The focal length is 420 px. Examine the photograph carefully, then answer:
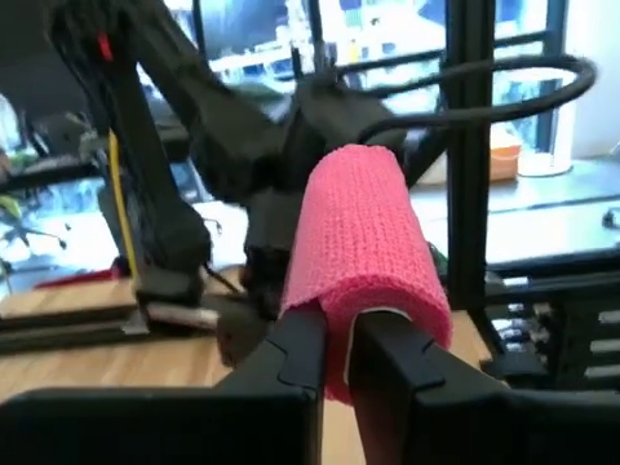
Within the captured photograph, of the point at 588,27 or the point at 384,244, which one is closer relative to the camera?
the point at 384,244

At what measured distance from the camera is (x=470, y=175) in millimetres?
454

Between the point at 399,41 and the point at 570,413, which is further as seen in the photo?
the point at 399,41

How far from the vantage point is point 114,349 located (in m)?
0.553

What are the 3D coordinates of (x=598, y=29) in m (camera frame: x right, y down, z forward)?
(1.729, -1.221, 2.583)

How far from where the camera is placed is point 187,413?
0.034 m

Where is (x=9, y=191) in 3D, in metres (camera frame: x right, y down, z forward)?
(-1.367, -0.185, 1.809)

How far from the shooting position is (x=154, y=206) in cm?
47.0

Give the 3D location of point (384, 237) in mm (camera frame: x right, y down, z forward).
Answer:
(17, 1, 100)

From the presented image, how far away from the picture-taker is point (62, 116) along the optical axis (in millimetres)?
2004

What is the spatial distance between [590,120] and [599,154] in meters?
0.256

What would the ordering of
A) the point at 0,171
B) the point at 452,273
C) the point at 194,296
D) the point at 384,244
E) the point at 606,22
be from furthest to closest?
the point at 606,22, the point at 0,171, the point at 452,273, the point at 194,296, the point at 384,244

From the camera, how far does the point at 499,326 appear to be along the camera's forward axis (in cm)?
51.5

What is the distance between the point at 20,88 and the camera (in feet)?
9.390

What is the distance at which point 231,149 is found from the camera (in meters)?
0.317

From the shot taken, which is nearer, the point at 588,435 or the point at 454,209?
the point at 588,435

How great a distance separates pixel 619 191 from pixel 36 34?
3799mm

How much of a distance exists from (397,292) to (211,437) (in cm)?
5.9

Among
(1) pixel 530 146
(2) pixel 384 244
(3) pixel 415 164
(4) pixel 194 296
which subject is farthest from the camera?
(1) pixel 530 146

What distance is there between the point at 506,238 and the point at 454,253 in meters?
1.805

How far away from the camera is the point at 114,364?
1.713 feet

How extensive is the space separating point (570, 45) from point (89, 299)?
305.2 centimetres

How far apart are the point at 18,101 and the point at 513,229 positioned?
11.040 ft
